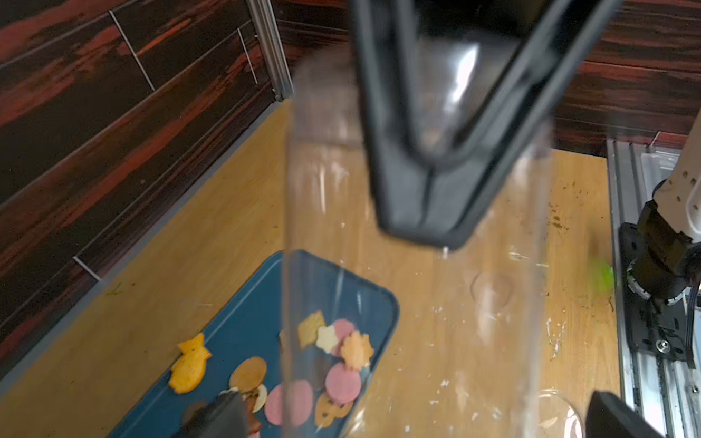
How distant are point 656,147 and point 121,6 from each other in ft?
2.974

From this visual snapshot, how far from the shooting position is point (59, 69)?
0.500m

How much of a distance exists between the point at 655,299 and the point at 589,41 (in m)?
0.501

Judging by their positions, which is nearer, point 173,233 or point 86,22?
point 86,22

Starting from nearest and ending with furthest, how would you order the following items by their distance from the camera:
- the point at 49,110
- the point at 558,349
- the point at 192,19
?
the point at 558,349, the point at 49,110, the point at 192,19

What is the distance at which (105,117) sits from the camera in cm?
55.9

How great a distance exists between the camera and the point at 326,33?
744 mm

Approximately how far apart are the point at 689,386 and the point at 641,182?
33.5 centimetres

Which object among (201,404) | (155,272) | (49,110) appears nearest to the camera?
(201,404)

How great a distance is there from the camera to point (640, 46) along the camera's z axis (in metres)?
0.500

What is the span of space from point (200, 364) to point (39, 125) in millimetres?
331

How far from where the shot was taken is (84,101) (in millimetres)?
530

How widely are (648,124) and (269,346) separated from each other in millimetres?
725

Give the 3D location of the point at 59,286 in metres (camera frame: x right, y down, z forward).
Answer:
(-0.382, 0.084, 0.556)

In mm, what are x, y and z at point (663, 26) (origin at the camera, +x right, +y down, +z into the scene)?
(486, -281, 469)

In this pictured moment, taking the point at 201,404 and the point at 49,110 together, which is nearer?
the point at 201,404

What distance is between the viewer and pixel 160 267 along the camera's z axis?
23.13 inches

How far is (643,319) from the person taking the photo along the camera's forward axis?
0.399m

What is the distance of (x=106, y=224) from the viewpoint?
59.2 centimetres

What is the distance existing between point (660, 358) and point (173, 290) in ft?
2.129

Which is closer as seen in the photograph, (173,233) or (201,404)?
(201,404)

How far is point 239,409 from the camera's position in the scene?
10.1 cm

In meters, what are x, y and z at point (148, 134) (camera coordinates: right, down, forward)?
(-0.308, -0.126, 0.619)
